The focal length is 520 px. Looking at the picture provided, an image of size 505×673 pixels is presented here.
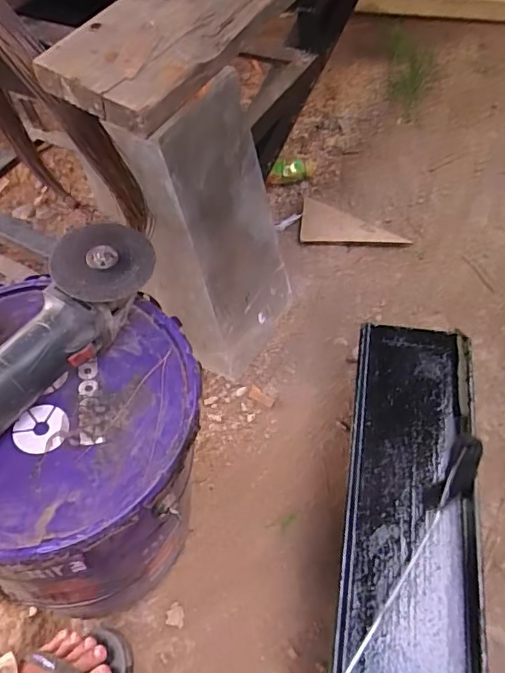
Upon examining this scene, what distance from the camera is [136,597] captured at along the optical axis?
703 millimetres

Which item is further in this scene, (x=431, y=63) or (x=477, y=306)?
(x=431, y=63)

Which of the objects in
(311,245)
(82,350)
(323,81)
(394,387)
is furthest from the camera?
(323,81)

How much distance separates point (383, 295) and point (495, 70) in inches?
41.28

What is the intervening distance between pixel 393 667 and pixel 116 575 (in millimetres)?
310

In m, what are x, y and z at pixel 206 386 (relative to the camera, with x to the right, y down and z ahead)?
(-0.084, 0.090, 0.936)

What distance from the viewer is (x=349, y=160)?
132.8cm

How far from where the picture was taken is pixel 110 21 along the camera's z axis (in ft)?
1.17

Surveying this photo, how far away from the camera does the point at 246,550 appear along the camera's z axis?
772 millimetres

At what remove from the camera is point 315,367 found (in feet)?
3.09

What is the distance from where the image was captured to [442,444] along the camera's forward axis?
68.5cm

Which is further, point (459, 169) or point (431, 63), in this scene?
point (431, 63)

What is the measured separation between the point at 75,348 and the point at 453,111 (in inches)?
53.52

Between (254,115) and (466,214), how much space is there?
20.64 inches

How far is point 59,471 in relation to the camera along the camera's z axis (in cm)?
46.3

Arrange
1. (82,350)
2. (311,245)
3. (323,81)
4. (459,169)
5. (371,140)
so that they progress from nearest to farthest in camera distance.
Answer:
(82,350) < (311,245) < (459,169) < (371,140) < (323,81)

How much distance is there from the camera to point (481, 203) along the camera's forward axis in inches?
45.87

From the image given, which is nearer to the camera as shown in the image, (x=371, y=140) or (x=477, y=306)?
(x=477, y=306)

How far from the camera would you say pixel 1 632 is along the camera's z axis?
2.351 feet

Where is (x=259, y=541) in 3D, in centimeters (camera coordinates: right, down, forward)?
(1.0, 30.7, 77.8)

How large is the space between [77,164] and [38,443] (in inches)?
42.04

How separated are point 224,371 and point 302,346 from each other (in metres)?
0.16

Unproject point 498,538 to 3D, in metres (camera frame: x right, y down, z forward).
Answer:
(0.350, 0.288, 0.738)
